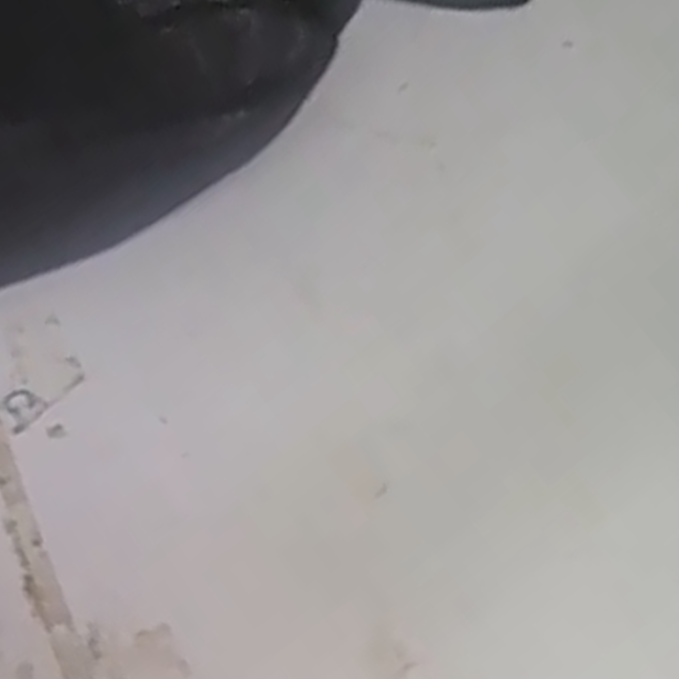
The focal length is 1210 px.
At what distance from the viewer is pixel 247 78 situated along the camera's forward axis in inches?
20.92

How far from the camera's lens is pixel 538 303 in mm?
549

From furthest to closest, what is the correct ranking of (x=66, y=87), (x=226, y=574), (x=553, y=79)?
(x=553, y=79) > (x=66, y=87) > (x=226, y=574)

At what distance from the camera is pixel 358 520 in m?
0.470

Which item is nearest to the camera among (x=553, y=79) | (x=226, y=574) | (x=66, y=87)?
(x=226, y=574)

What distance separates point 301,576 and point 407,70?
0.275 metres

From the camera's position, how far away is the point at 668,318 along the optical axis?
1.802 ft

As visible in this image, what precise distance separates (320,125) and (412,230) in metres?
0.068

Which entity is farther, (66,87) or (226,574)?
(66,87)

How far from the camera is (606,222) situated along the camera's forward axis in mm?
579

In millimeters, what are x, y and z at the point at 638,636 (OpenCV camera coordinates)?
(110, 111, 457)

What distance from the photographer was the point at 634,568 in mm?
475

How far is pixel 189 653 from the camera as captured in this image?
17.07 inches

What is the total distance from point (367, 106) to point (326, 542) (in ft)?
0.748

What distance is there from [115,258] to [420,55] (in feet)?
0.641

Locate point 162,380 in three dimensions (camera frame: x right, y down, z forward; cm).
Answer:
(-7.4, 1.7, 49.8)

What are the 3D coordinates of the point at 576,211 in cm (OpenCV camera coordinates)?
(10.8, -5.8, 58.3)

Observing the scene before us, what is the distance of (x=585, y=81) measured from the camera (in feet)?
2.085

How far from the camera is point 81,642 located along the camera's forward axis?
0.429m

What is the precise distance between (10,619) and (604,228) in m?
0.321

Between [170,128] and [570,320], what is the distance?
192mm

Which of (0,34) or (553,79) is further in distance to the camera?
(553,79)

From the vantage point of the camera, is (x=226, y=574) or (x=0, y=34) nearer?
(x=226, y=574)
